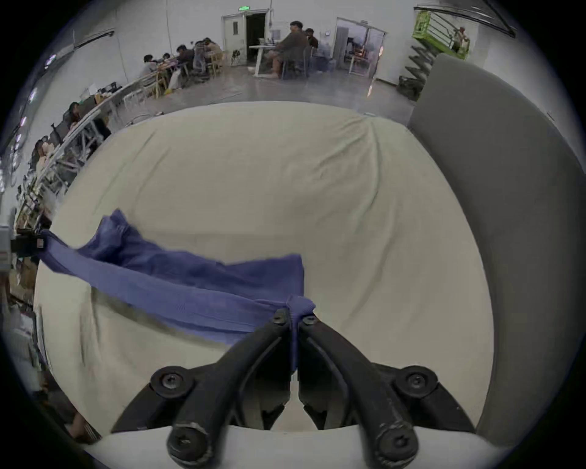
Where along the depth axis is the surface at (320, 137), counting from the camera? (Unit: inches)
19.7 in
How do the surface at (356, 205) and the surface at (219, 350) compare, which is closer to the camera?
The surface at (219, 350)
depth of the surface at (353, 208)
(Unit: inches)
14.3 in
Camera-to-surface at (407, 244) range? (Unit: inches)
12.9 in
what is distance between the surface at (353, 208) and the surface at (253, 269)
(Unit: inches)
9.9 in
